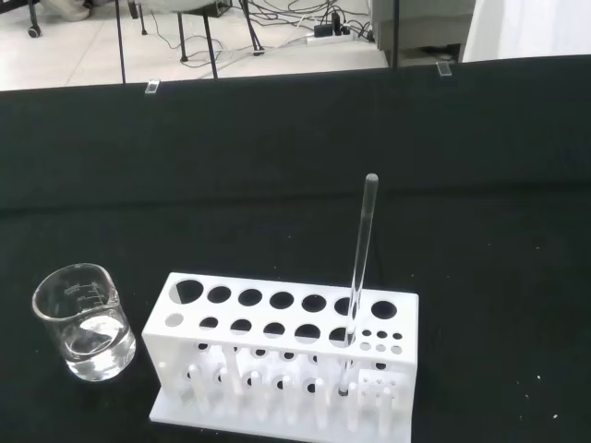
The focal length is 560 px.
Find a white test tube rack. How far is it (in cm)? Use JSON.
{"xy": [212, 355], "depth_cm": 53.7}
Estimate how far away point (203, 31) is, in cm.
290.0
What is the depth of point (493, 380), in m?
0.518
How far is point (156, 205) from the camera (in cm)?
73.8
